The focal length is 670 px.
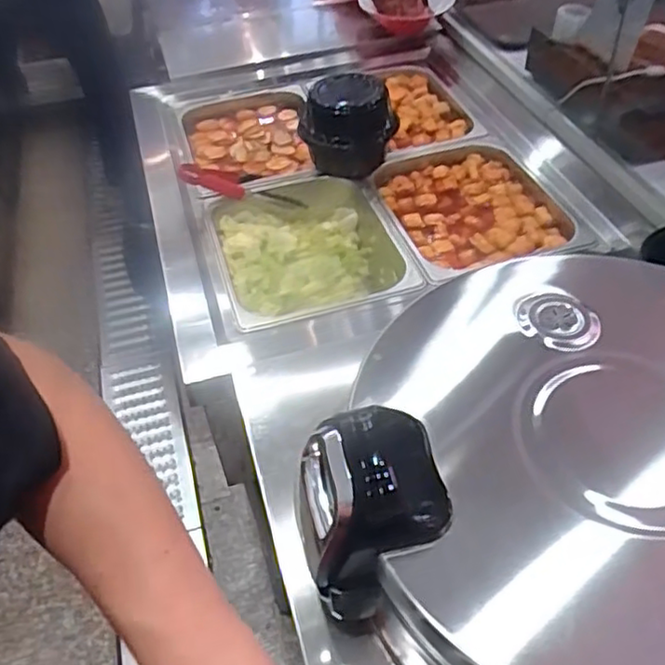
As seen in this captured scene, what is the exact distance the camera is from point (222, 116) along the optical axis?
4.270 ft

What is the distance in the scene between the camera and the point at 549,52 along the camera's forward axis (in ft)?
4.311

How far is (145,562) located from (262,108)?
3.794ft

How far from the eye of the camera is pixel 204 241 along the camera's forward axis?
3.498ft

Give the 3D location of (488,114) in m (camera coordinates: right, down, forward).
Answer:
(0.376, -0.526, 1.604)

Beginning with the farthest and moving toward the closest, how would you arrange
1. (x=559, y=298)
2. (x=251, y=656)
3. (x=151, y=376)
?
1. (x=151, y=376)
2. (x=559, y=298)
3. (x=251, y=656)

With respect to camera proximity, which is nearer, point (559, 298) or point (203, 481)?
point (559, 298)

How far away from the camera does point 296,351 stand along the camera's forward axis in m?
0.823

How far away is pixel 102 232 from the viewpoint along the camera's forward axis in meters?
2.089

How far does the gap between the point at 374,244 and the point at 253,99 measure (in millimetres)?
490

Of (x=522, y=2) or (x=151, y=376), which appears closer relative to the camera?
(x=522, y=2)

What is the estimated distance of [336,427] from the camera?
53.5cm

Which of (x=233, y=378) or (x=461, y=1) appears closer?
(x=233, y=378)

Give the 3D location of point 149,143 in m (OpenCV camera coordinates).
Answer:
(-0.377, -0.389, 1.374)

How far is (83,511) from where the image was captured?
1.069ft

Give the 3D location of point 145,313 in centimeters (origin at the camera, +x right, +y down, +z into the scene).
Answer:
(-54.7, -5.6, 195.1)

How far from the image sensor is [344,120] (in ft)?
3.569

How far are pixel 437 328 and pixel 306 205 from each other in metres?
0.457

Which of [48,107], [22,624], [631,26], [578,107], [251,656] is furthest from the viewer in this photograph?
[48,107]

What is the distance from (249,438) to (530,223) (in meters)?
0.538

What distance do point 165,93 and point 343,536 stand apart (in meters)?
1.108

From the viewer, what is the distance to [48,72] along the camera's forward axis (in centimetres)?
219.6

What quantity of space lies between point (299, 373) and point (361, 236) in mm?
364
